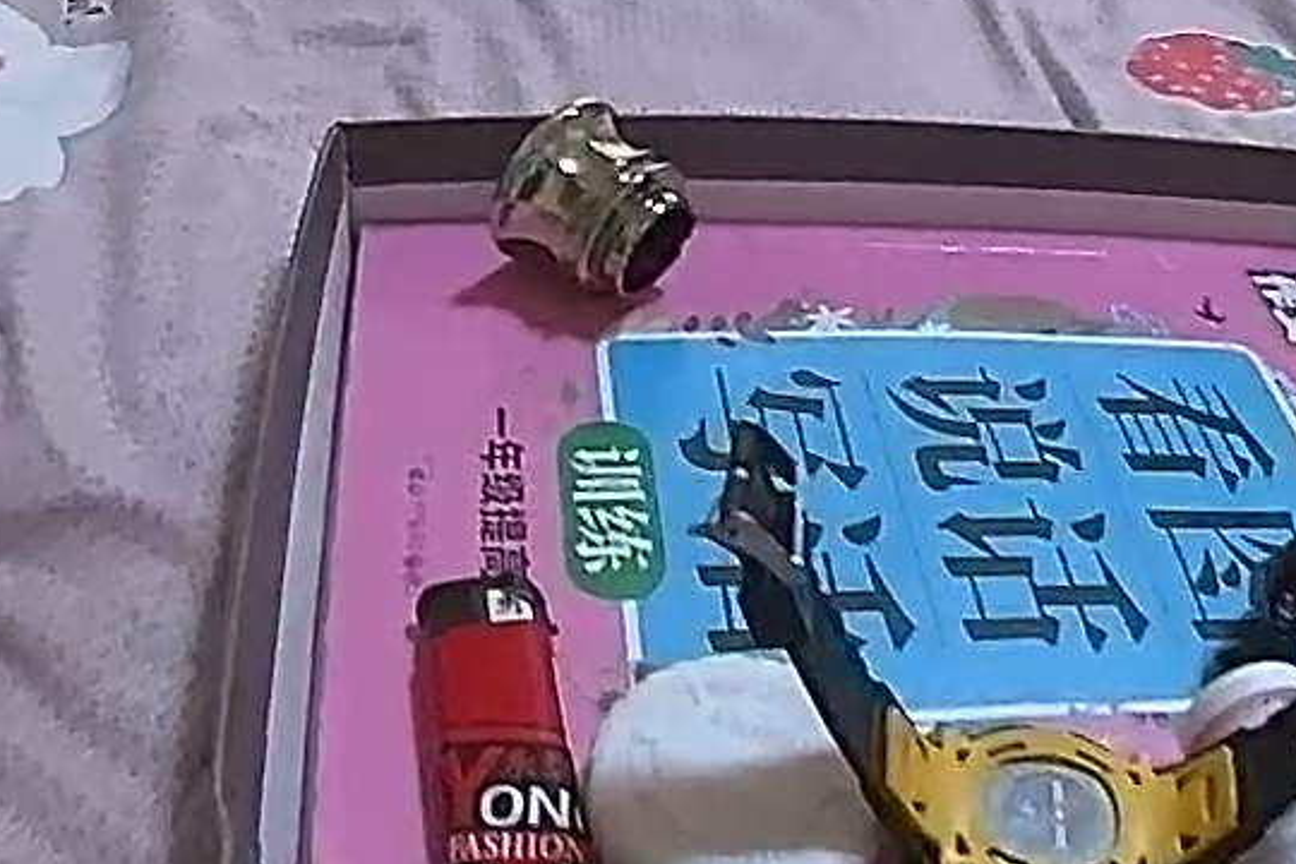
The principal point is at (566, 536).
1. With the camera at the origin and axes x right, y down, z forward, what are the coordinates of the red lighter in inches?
(-0.4, 1.0, 9.3)
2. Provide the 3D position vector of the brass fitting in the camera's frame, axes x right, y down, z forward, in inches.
(0.3, -3.6, 12.6)
